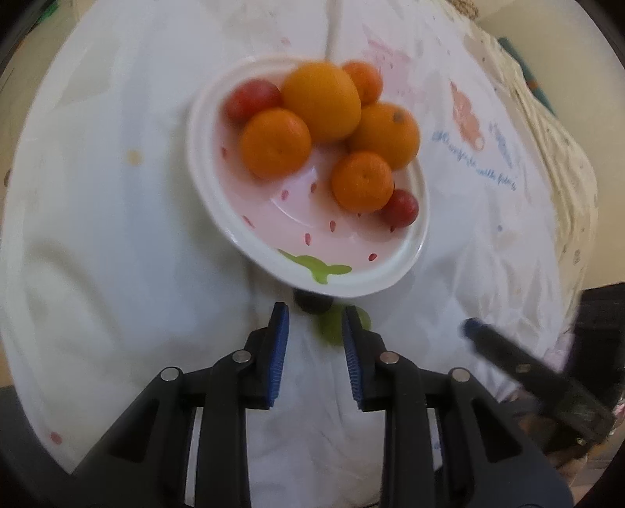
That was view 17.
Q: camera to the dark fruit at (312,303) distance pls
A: 149mm from the camera.
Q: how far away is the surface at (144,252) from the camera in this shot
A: Roughly 100mm.
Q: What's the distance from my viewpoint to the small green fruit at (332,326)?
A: It's roughly 151mm from the lens.
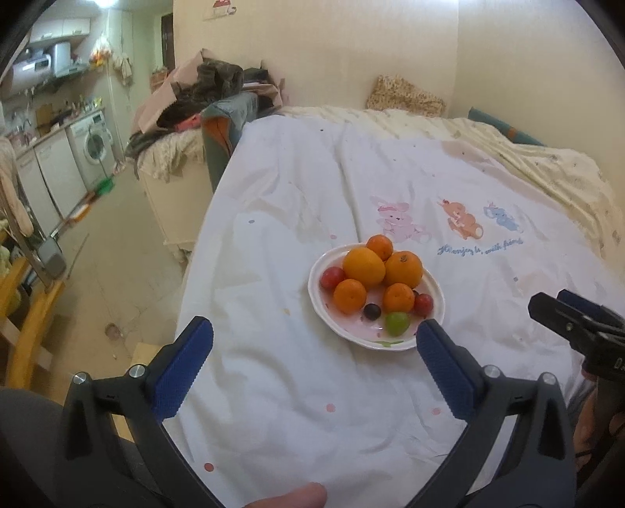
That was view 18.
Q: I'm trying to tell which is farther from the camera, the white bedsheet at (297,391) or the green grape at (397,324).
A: The green grape is deeper.
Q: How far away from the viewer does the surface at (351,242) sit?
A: 409mm.
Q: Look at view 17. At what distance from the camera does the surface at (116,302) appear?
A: 87mm, roughly.
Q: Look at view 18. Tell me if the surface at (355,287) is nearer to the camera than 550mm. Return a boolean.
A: true
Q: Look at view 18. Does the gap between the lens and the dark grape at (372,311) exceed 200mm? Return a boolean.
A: true
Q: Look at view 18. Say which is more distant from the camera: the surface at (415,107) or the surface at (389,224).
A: It's the surface at (415,107).
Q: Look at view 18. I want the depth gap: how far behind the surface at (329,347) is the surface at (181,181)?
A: The surface at (181,181) sits 459mm further back.
